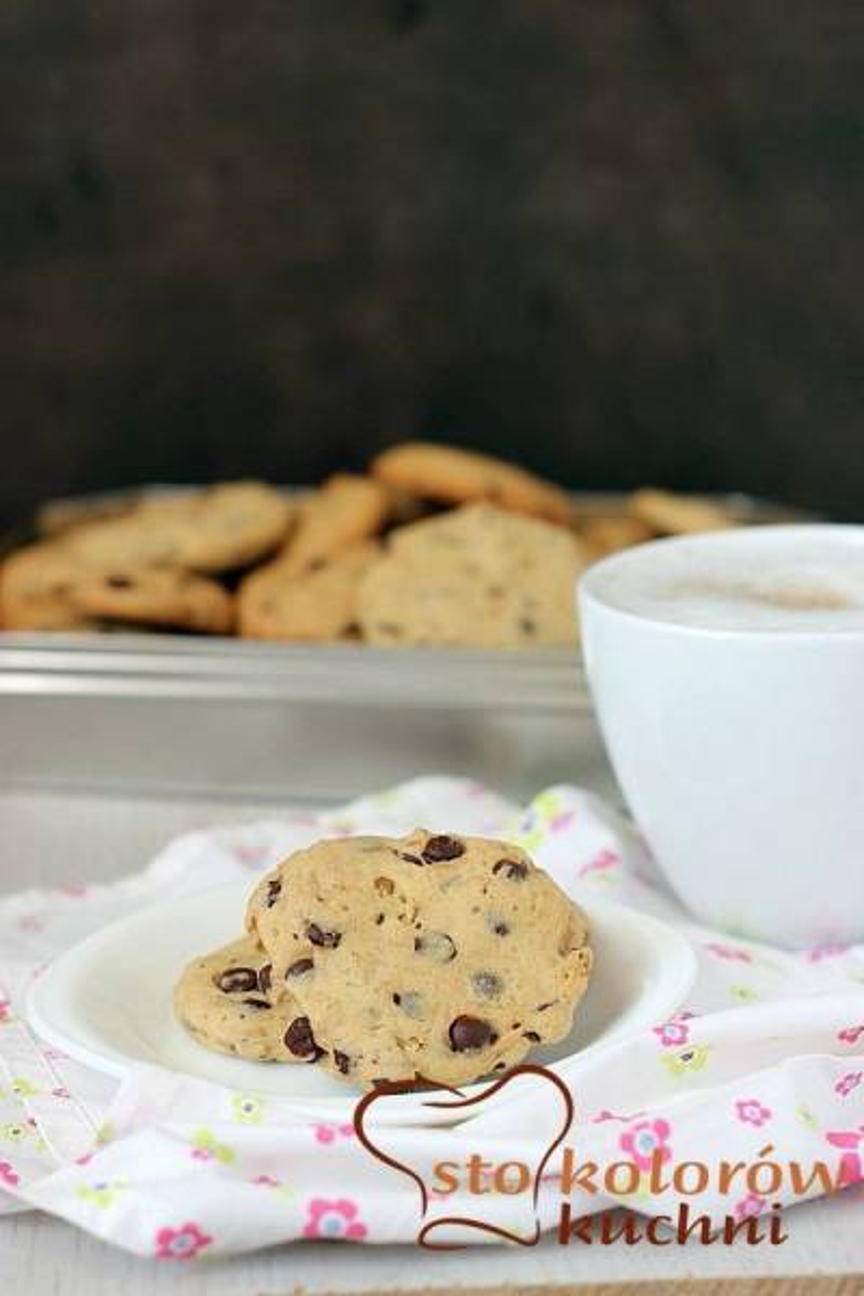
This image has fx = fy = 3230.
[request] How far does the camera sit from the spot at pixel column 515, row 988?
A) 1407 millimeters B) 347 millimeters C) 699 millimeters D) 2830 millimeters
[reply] C
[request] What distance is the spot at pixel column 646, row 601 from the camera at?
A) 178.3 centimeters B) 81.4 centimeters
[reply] B
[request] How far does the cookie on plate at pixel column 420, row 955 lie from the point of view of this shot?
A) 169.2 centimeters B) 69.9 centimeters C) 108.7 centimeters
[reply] B
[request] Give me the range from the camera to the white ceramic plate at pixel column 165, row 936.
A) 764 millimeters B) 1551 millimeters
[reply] A
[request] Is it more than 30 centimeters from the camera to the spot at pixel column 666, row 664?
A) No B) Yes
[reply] B
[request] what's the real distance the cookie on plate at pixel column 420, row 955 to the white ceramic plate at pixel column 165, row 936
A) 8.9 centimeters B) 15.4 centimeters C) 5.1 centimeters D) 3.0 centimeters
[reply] A
